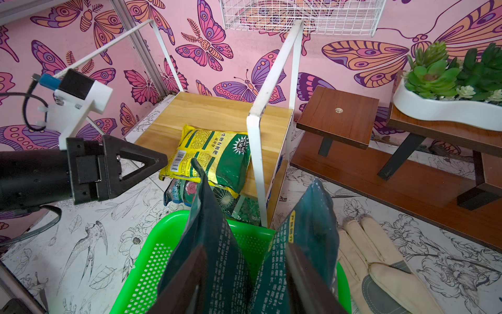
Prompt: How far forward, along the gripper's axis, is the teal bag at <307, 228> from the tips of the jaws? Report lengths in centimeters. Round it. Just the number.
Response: 5

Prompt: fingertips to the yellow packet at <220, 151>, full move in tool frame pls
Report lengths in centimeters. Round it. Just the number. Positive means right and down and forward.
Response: (-4, 4, 20)

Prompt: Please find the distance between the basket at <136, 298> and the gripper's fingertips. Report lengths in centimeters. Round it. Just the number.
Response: 36

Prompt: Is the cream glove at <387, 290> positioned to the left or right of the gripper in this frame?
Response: right

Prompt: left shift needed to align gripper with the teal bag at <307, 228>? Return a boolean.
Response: false

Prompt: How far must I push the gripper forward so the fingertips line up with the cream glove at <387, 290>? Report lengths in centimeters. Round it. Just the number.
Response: 13

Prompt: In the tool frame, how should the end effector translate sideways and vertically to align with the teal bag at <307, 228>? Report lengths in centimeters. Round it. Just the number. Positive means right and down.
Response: (5, 3)

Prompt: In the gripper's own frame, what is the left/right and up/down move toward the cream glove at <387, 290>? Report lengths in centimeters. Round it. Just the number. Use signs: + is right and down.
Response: (27, 28)

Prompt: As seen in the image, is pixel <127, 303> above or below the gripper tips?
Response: below

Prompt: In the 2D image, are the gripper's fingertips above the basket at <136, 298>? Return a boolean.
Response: true

